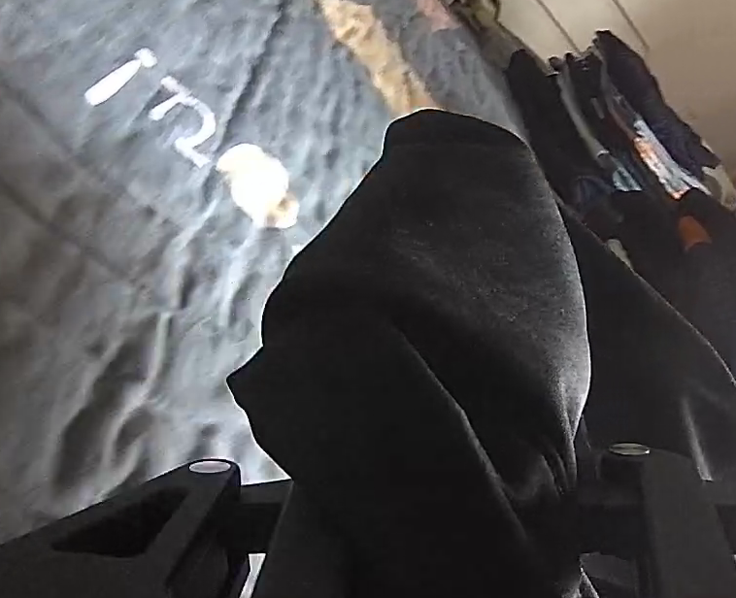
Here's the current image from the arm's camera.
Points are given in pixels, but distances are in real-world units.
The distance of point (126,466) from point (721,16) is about 77.9 inches.
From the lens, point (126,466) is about 8.8 inches away.
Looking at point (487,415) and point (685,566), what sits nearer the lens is point (685,566).
